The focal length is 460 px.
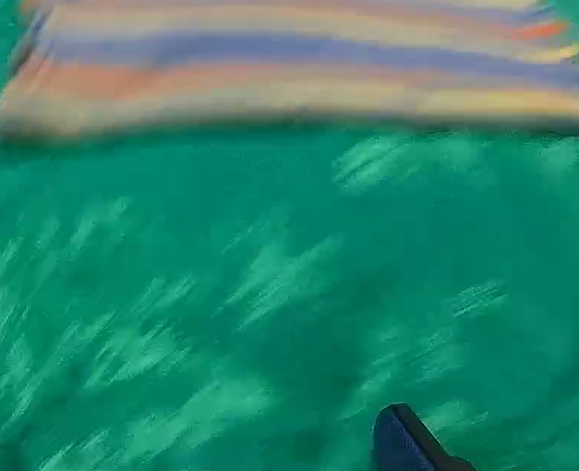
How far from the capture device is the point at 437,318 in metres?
0.135

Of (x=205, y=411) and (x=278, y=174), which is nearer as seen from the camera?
(x=205, y=411)

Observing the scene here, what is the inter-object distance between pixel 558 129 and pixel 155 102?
0.186 metres

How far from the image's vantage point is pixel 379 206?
15.7 centimetres

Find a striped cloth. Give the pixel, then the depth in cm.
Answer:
[285,47], 19.4 cm

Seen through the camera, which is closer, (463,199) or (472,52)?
(463,199)

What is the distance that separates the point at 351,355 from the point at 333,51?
13.4cm

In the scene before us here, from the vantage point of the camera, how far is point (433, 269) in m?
0.146

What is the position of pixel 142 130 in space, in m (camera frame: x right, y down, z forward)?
(-0.055, -0.041, 0.167)

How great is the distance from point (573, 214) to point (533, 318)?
57 millimetres

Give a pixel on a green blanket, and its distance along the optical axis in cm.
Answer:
(187,303), 12.7 cm

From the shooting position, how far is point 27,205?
0.465 ft

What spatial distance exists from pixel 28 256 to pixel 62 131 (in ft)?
0.185

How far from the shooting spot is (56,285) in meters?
0.126

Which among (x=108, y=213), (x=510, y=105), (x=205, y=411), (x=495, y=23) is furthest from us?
(x=495, y=23)

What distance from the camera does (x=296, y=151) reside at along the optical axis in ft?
0.554

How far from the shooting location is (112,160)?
15.7 cm

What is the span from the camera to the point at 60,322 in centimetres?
11.9

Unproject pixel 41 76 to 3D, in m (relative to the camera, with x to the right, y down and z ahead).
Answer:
(-0.103, -0.072, 0.171)
